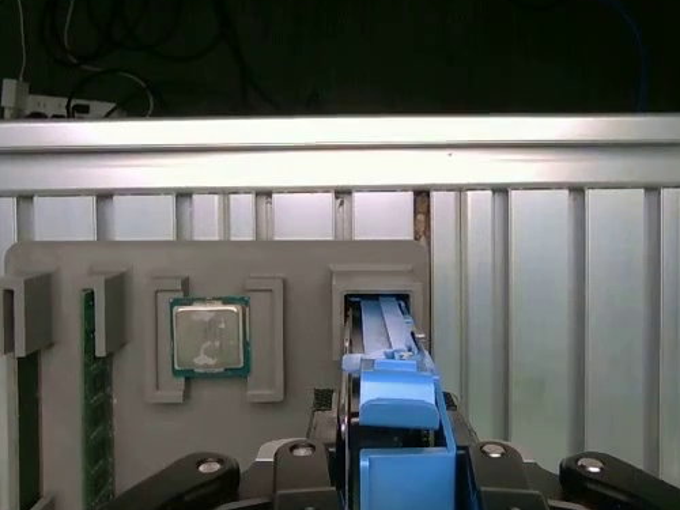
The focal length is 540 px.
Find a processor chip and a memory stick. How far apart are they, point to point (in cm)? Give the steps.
Processor chip: pixel (210, 336), depth ≈ 24.9 cm
Memory stick: pixel (94, 401), depth ≈ 24.5 cm
Difference in the image plane ≈ 6.0 cm
Depth difference = 24.9 - 24.5 = 0.4 cm
Distance = sqrt(difference in the image plane^2 + depth difference^2) = sqrt(6.0^2 + 0.4^2) = 6.0 cm
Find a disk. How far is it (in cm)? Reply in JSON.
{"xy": [396, 404], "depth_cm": 11.7}
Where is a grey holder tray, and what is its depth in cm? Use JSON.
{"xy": [291, 259], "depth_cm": 26.1}
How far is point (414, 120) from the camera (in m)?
0.272
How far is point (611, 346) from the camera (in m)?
0.277
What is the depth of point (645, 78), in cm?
111.6
